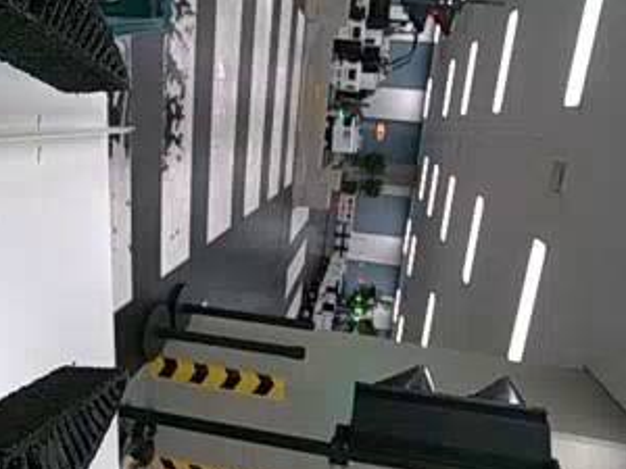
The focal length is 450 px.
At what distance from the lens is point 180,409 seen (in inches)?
104.65

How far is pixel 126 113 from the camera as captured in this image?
2.021m

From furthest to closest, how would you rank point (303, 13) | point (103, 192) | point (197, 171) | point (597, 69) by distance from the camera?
point (303, 13) → point (597, 69) → point (197, 171) → point (103, 192)

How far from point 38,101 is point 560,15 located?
16.550 feet

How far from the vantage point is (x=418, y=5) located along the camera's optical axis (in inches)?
231.69

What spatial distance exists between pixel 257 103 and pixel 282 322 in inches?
87.59

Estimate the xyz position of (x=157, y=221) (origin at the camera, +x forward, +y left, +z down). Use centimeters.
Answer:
(247.9, 86.1, -7.0)

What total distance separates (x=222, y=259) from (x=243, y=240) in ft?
1.961

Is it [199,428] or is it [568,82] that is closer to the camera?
[199,428]

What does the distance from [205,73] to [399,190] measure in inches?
487.07

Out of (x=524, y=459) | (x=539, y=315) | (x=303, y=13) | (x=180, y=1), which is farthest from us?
(x=303, y=13)

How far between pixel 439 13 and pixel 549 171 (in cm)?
296.2

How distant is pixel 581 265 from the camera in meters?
3.301

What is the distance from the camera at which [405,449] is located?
169.2 centimetres

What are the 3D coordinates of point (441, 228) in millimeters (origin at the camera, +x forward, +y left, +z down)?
(9028, -2530, -126)

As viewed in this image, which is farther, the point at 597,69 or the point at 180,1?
the point at 597,69

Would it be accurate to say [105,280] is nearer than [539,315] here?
Yes

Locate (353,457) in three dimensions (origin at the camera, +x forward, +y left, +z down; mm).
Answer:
(1644, -146, 809)

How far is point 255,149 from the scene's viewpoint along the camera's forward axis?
170.71 inches

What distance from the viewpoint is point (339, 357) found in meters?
2.901

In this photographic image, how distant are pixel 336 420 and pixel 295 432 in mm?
256

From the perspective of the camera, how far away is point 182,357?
2.678 metres

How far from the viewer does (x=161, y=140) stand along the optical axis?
2407mm
